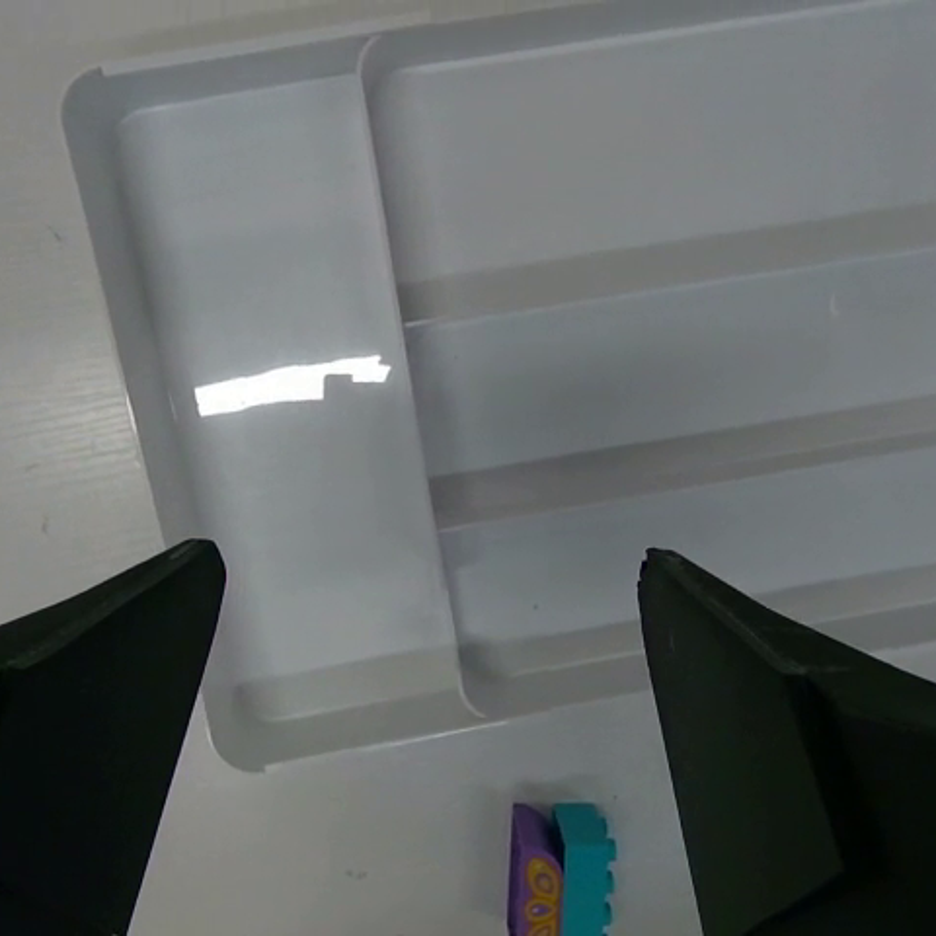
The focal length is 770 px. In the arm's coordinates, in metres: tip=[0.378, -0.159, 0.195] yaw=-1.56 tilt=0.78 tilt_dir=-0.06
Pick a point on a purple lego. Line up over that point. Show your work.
Purple lego: at (535, 907)
Spot straight below the gripper: (413, 468)
Gap right in the picture ≈ 0.053 m
Gap up in the picture ≈ -0.191 m
Picture right, in the arm's axes = (cos(yaw), sin(yaw)) = (cos(-1.56), sin(-1.56)) = (0.011, -1.000)
Picture up, in the arm's axes = (-sin(yaw), cos(yaw)) = (1.000, 0.011)
Move = gap right * picture right + gap up * picture up = 0.053 * (0.011, -1.000) + (-0.191) * (1.000, 0.011) = (-0.190, -0.055) m
New position = tip + move = (0.378, -0.159) + (-0.190, -0.055) = (0.188, -0.214) m
Length of the move = sqrt((-0.190)^2 + (-0.055)^2) = 0.198 m
Lined up before moving (within 0.02 m)? 0.198 >= 0.02, so no
